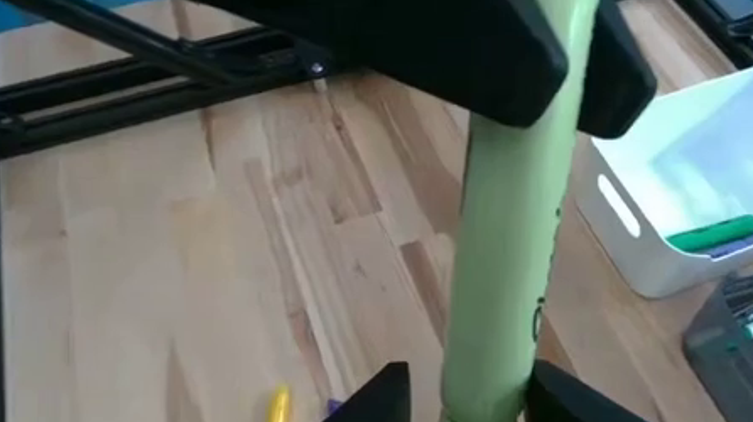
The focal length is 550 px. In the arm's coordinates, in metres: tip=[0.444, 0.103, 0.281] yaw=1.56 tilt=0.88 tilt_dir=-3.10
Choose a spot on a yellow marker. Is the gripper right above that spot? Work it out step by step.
Yellow marker: at (281, 400)
Spot straight below the gripper: (472, 381)
Error right in the image ≈ -0.128 m
Error up in the image ≈ 0.087 m, after correcting for the viewing angle (in raw pixels, the point is below the landing spot)
Image right, in the arm's axes = (cos(yaw), sin(yaw)) = (cos(1.56), sin(1.56)) = (0.011, 1.000)
Image up, in the arm's axes = (-sin(yaw), cos(yaw)) = (-1.000, 0.011)
Move = error right × image right + error up × image up = -0.128 × (0.011, 1.000) + 0.087 × (-1.000, 0.011) = (-0.088, -0.127) m
New position = tip + move = (0.444, 0.103) + (-0.088, -0.127) = (0.356, -0.024) m
Length of the move = √((-0.088)² + (-0.127)²) = 0.155 m
Lined up (within 0.02 m)? 0.155 ≥ 0.02, so no
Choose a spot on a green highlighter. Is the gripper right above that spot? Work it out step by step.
Green highlighter: at (708, 237)
Spot straight below the gripper: (472, 381)
Error right in the image ≈ 0.209 m
Error up in the image ≈ 0.218 m
Image right, in the arm's axes = (cos(yaw), sin(yaw)) = (cos(1.56), sin(1.56)) = (0.011, 1.000)
Image up, in the arm's axes = (-sin(yaw), cos(yaw)) = (-1.000, 0.011)
Move = error right × image right + error up × image up = 0.209 × (0.011, 1.000) + 0.218 × (-1.000, 0.011) = (-0.216, 0.211) m
New position = tip + move = (0.444, 0.103) + (-0.216, 0.211) = (0.228, 0.314) m
Length of the move = √((-0.216)² + 0.211²) = 0.302 m
Lined up (within 0.02 m)? 0.302 ≥ 0.02, so no
